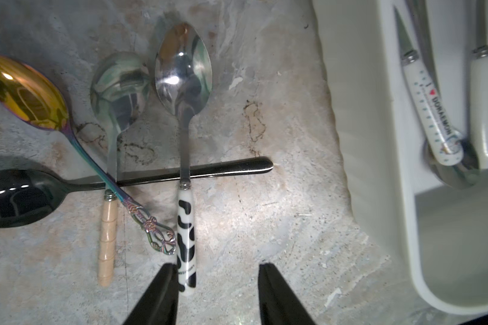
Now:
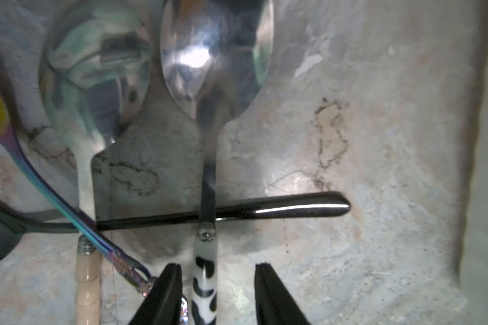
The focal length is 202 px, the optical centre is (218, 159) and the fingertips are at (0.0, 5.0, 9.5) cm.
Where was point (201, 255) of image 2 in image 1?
[182, 198]
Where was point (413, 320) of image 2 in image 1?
[336, 253]
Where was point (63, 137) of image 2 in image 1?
[100, 126]
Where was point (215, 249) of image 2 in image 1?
[192, 199]
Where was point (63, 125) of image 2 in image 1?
[100, 121]
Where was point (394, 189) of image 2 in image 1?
[299, 154]
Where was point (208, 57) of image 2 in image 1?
[180, 80]
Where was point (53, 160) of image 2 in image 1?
[90, 144]
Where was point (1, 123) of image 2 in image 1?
[64, 121]
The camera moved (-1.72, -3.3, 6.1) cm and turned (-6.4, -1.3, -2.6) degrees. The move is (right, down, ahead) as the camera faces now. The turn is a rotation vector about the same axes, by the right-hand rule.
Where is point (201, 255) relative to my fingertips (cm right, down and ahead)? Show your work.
In image 1: (182, 198)
Lens distortion: small
With the camera's turn undone = (182, 198) rotated by (6.4, 1.3, 2.6) degrees = (186, 173)
Parallax in y = 173 - 255 = -82 px
Pixels from centre = 173 - 159 = 14 px
Depth = (focal length * move down - pixels from centre * move ahead) / parallax = (202 * (-3.3) - 14 * 6.1) / (-82) = (-666.6 - 85.4) / (-82) = -752 / (-82) = 9.2 cm
Right of the camera ~ -0.8 cm
Down from the camera ~ 4.1 cm
Offset = (right, down, depth) - fingertips = (-0.8, 4.1, 9.2) - (0.0, 5.0, 9.5) = (-0.8, -0.9, -0.3) cm
Between the fingers? maybe
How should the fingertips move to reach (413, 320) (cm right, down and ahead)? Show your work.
In image 1: (336, 253)
Lens distortion: small
With the camera's turn undone = (336, 253) rotated by (6.4, 1.3, 2.6) degrees = (333, 233)
Parallax in y = 233 - 320 = -87 px
Pixels from centre = 233 - 159 = 74 px
Depth = (focal length * move down - pixels from centre * move ahead) / parallax = (202 * (-3.3) - 74 * 6.1) / (-87) = (-666.6 - 451.4) / (-87) = -1118 / (-87) = 12.9 cm
Right of the camera ~ 12.6 cm
Down from the camera ~ 9.7 cm
Offset = (right, down, depth) - fingertips = (12.6, 9.7, 12.9) - (0.0, 5.0, 9.5) = (12.6, 4.7, 3.4) cm
Between the fingers? no
